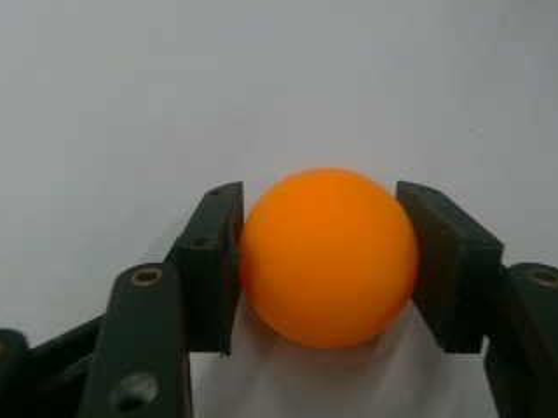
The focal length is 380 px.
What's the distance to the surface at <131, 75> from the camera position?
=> ~146 mm.
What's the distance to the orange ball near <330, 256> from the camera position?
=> ~72 mm.
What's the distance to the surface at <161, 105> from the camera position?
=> ~137 mm.
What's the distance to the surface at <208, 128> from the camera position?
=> ~131 mm.
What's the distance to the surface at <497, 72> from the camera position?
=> ~141 mm.
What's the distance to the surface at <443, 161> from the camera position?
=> ~122 mm.
